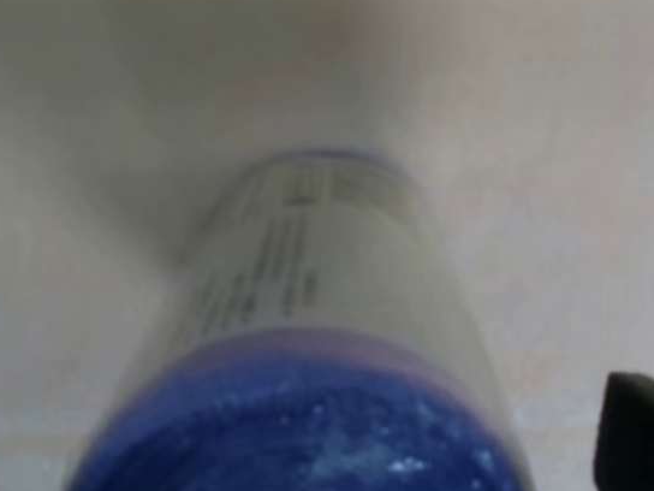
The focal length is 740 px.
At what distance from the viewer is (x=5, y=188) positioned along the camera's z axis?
20.6 centimetres

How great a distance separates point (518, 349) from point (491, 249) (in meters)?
0.03

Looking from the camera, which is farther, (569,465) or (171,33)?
(569,465)

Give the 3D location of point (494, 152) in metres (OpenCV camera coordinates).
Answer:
(0.045, -0.025, 0.196)

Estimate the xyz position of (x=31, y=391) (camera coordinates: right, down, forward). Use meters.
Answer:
(-0.089, 0.044, 0.228)

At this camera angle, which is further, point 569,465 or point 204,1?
point 569,465

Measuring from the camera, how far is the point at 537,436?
22.7cm

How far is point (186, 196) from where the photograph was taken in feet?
0.67

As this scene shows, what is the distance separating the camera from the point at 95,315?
218mm

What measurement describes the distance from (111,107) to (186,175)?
25 millimetres

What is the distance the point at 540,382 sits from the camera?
0.723 feet

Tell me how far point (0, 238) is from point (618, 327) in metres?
0.18

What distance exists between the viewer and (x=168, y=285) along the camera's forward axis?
21.4 cm

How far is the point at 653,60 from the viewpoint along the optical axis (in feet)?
0.61

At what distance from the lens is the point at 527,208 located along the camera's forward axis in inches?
7.92

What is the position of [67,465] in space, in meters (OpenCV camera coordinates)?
(-0.082, 0.070, 0.238)

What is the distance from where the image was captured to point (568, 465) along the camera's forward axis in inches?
9.07

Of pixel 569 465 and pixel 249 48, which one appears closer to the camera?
pixel 249 48

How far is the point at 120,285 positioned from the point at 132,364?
0.03 meters

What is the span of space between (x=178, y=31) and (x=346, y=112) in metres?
0.05

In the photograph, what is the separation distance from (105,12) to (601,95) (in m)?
0.13
